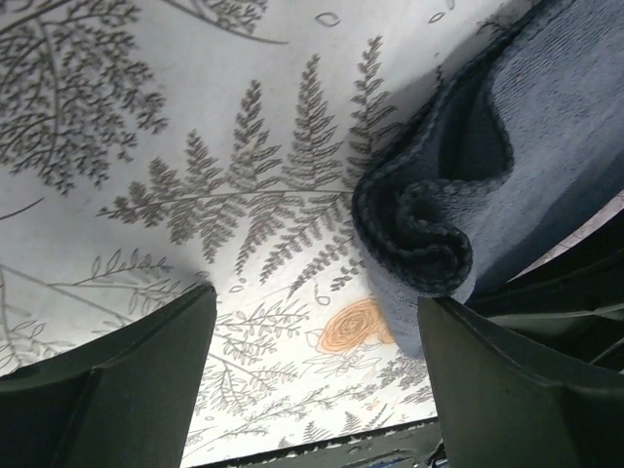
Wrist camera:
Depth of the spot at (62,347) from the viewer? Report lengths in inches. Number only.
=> 5.3
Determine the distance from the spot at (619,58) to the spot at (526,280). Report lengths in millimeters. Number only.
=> 113
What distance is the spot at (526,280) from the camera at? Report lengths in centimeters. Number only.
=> 22.2
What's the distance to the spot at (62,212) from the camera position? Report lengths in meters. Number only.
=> 0.108
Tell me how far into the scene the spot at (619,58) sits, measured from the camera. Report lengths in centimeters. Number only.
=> 15.8
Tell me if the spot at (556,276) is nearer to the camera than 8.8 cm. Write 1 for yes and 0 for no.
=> 0
